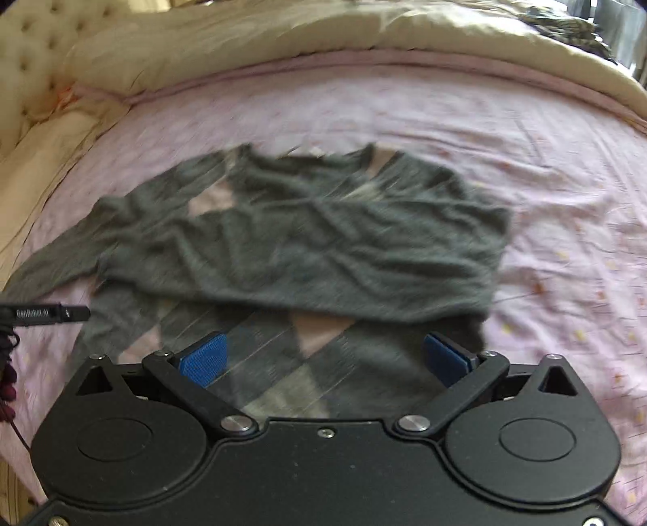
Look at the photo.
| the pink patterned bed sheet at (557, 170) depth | 30 cm |
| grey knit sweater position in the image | (307, 239) |
